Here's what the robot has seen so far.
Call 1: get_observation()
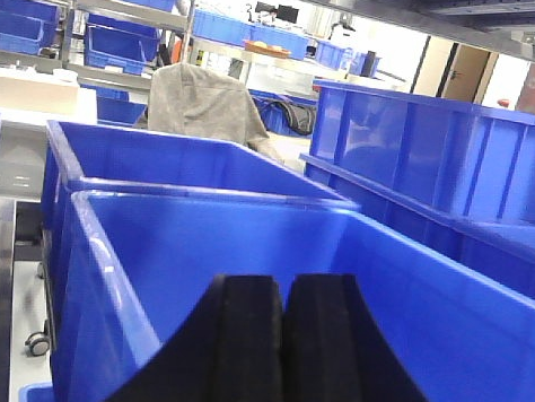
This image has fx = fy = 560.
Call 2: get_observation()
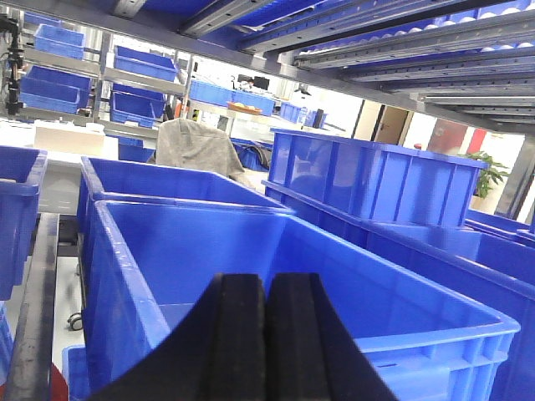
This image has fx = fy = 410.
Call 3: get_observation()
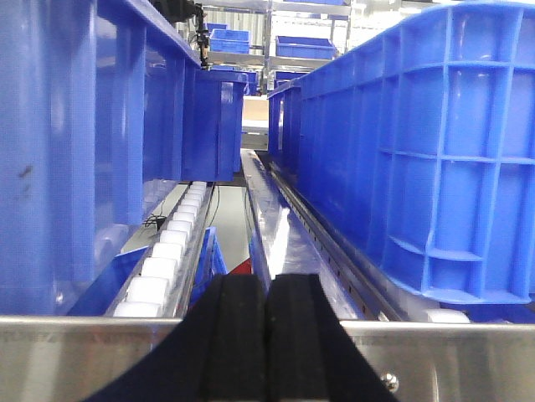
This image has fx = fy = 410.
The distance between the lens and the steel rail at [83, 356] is 0.173 m.
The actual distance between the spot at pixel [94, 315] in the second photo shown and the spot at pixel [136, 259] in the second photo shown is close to 0.162 m.
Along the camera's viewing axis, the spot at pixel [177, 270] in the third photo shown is 0.309 m out.
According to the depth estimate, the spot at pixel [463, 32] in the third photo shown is 0.206 m from the camera.
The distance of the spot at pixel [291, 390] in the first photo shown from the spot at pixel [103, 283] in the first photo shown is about 0.268 m.
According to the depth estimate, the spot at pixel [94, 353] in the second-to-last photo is 0.438 m from the camera.
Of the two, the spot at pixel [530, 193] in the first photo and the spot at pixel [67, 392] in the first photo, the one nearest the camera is the spot at pixel [67, 392] in the first photo.
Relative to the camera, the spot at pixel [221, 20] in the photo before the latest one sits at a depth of 0.780 m.
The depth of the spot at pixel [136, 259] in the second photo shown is 0.611 m.
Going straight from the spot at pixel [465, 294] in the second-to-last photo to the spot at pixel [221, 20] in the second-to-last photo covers 0.613 m.
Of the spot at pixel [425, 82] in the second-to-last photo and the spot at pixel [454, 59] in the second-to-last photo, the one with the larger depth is the spot at pixel [425, 82] in the second-to-last photo.
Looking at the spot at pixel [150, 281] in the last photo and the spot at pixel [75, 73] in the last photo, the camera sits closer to the spot at pixel [75, 73] in the last photo.
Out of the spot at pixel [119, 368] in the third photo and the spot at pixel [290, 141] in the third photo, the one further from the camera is the spot at pixel [290, 141] in the third photo.
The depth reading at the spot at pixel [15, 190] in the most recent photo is 0.176 m.
